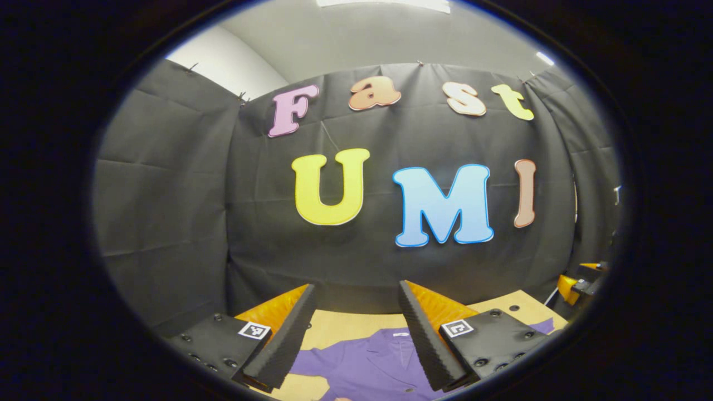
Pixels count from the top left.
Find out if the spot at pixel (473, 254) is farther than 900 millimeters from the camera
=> no
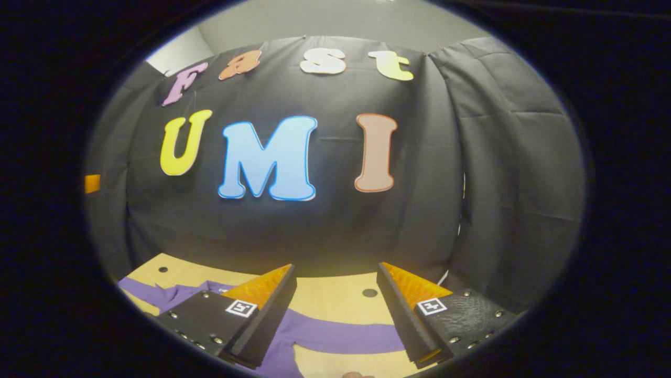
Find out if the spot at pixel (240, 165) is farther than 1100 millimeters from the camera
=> no
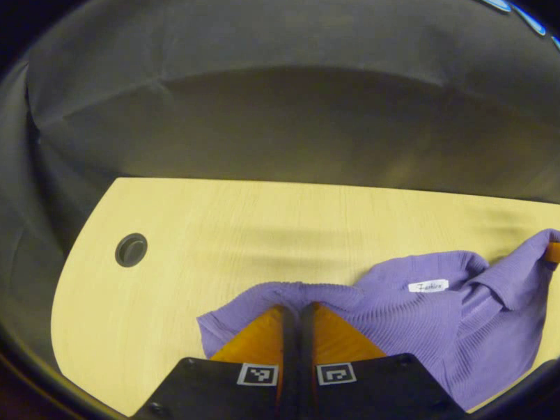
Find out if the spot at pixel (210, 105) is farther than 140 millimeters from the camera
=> yes
